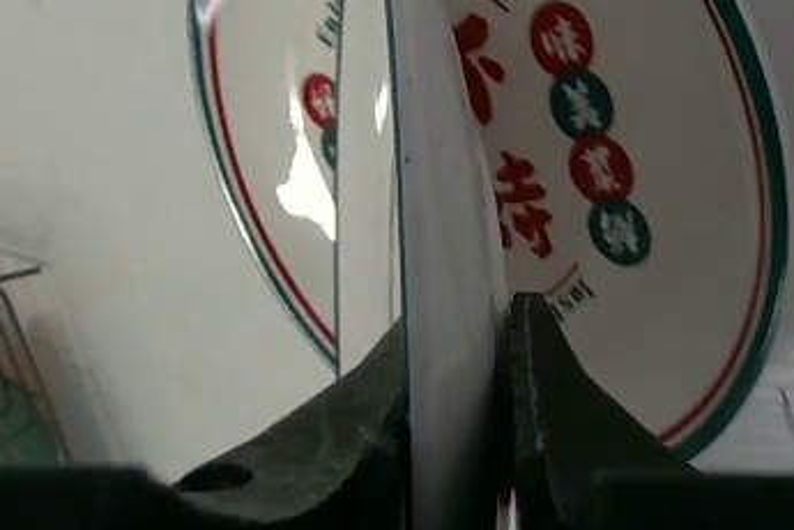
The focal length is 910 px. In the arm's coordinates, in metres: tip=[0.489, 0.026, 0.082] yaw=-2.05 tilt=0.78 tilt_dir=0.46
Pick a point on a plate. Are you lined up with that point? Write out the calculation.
Plate: pixel (613, 58)
Where the gripper would land, going straight down: (648, 206)
Gap right in the picture ≈ -0.009 m
Gap up in the picture ≈ 0.029 m
Picture right, in the arm's axes = (cos(yaw), sin(yaw)) = (cos(-2.05), sin(-2.05)) = (-0.461, -0.887)
Picture up, in the arm's axes = (-sin(yaw), cos(yaw)) = (0.887, -0.461)
Move = gap right × picture right + gap up × picture up = -0.009 × (-0.461, -0.887) + 0.029 × (0.887, -0.461) = (0.030, -0.005) m
New position = tip + move = (0.489, 0.026) + (0.030, -0.005) = (0.519, 0.021) m
Distance to move = √(0.030² + (-0.005)²) = 0.030 m
Lined up (within 0.02 m)? 0.030 ≥ 0.02, so no
